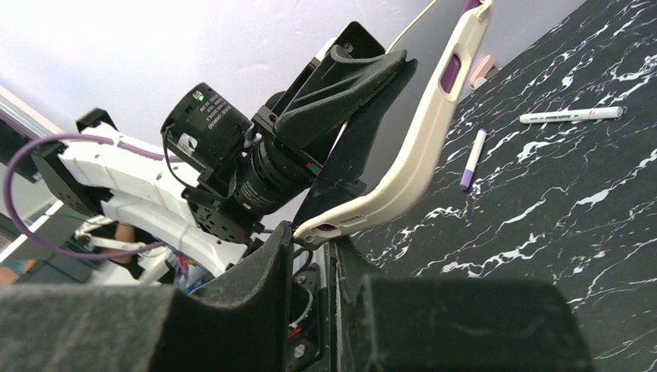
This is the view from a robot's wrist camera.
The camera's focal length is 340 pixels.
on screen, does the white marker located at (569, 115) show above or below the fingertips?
above
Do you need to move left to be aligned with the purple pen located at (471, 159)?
no
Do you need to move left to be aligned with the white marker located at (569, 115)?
no
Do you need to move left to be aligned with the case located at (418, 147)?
no
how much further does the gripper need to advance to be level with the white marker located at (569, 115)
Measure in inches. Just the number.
10.0
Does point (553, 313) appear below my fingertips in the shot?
yes
